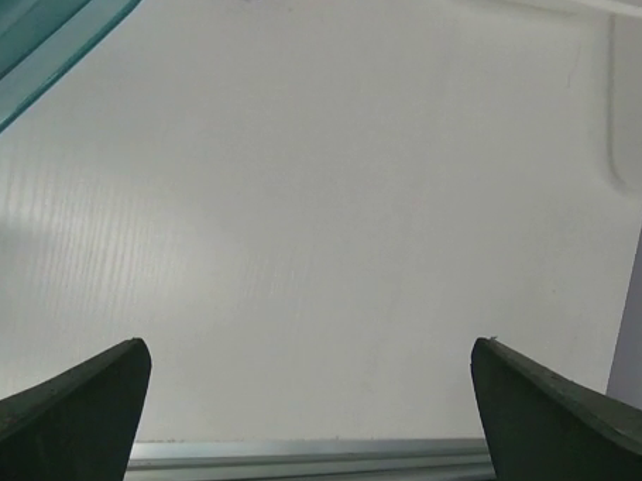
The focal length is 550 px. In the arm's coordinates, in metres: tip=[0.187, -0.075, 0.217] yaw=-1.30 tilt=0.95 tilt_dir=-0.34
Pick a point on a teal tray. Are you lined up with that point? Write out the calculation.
Teal tray: pixel (33, 2)
Spot straight below the gripper: (55, 278)
Offset right in the picture ~ -0.004 m
Offset up in the picture ~ 0.145 m
Picture right, in the arm's axes = (cos(yaw), sin(yaw)) = (cos(-1.30), sin(-1.30)) = (0.267, -0.964)
Picture up, in the arm's axes = (-sin(yaw), cos(yaw)) = (0.964, 0.267)
Move = offset right * picture right + offset up * picture up = -0.004 * (0.267, -0.964) + 0.145 * (0.964, 0.267) = (0.139, 0.043) m
Target = tip + move = (0.187, -0.075) + (0.139, 0.043) = (0.326, -0.032) m
Distance to move = sqrt(0.139**2 + 0.043**2) = 0.145 m
Lined up (within 0.02 m)? 0.145 >= 0.02, so no
